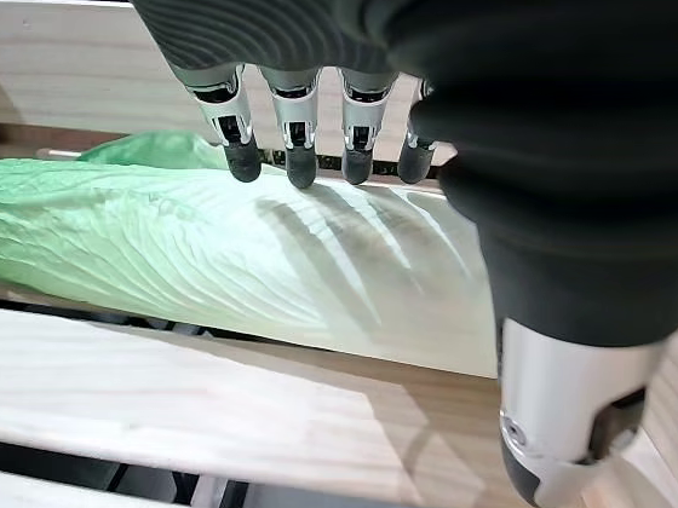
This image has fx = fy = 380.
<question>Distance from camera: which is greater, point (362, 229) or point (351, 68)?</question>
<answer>point (362, 229)</answer>
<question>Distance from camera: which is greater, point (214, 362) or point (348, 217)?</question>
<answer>point (214, 362)</answer>
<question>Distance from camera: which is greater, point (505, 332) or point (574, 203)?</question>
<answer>point (505, 332)</answer>
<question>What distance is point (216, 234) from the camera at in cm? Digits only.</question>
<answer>16.7</answer>
